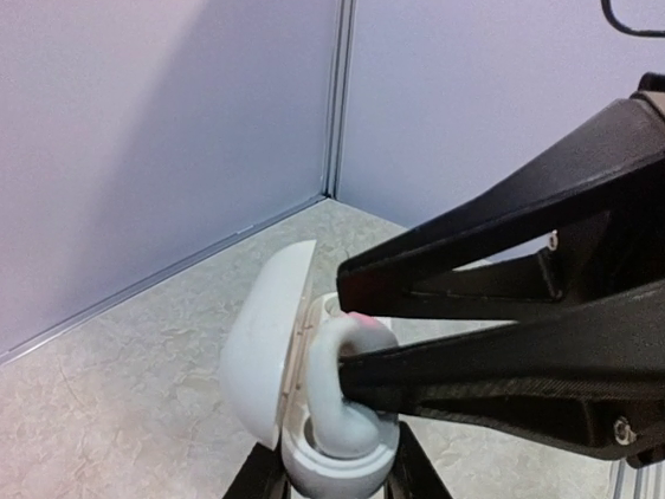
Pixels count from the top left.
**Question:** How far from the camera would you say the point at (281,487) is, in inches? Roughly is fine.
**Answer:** ~3 in.

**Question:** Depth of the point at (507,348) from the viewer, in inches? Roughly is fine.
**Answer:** ~2 in.

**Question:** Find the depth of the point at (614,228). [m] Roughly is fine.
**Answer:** ~0.08 m.

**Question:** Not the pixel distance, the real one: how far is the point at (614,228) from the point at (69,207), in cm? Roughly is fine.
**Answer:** ~59 cm.

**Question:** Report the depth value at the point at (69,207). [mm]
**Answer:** ~477 mm.

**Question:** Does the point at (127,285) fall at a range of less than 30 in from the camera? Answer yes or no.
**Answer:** Yes.

